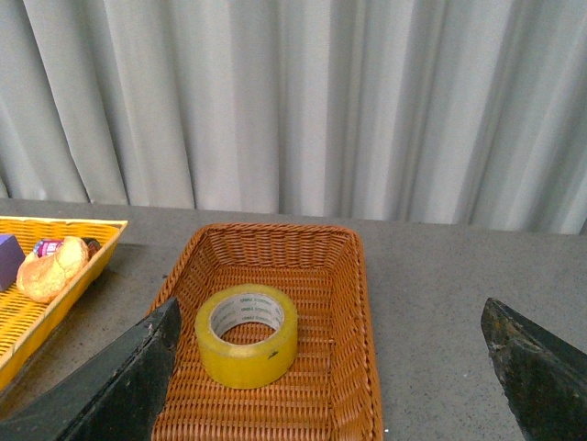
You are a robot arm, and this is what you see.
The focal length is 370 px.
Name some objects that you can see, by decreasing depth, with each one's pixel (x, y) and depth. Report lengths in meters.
purple box: [12, 255], 0.528 m
bread roll: [41, 279], 0.472 m
yellow plastic basket: [26, 323], 0.462 m
brown wicker basket: [332, 390], 0.374 m
yellow tape roll: [259, 365], 0.357 m

